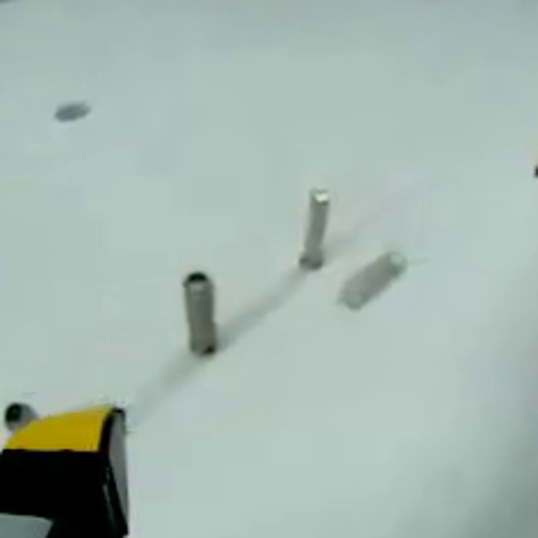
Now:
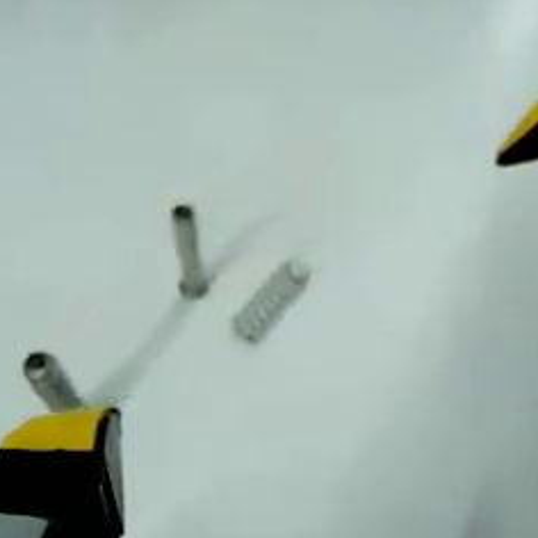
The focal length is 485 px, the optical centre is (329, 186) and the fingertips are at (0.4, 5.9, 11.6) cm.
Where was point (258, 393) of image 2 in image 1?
[356, 358]
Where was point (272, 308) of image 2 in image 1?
[372, 288]
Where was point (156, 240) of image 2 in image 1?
[281, 219]
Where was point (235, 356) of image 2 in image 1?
[340, 322]
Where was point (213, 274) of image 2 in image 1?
[328, 253]
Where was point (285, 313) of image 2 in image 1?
[383, 293]
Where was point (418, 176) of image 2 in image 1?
[504, 201]
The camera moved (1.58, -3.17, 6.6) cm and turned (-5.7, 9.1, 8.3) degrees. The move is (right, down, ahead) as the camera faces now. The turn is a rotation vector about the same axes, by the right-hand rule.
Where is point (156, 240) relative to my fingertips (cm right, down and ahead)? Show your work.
In image 1: (281, 219)
Lens distortion: small
Corrected for the turn = (281, 219) rotated by (5.7, -9.1, -8.3) degrees = (204, 183)
Parallax in y = 183 - 240 = -57 px
Pixels from centre = 183 - 186 = -3 px
Depth = (focal length × move down - pixels from centre × move ahead) / parallax = (485 × (-3.17) - (-3) × 6.6) / (-57) = (-1537.45 - (-19.8)) / (-57) = -1517.65 / (-57) = 26.6 cm
Right of the camera ≈ -10.0 cm
Down from the camera ≈ 3.1 cm
Offset = (right, down, depth) - fingertips = (-10.0, 3.1, 26.6) - (0.4, 5.9, 11.6) = (-10.4, -2.8, 15.0) cm
Between the fingers? no
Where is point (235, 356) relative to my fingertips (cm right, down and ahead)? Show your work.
In image 1: (340, 322)
Lens distortion: too large to triangulate
Depth by eye ≈ 22.5 cm
Right of the camera ≈ -4.6 cm
Down from the camera ≈ 8.4 cm
Offset = (right, down, depth) - fingertips = (-4.6, 8.4, 22.5) - (0.4, 5.9, 11.6) = (-5.0, 2.5, 10.9) cm
Between the fingers? no
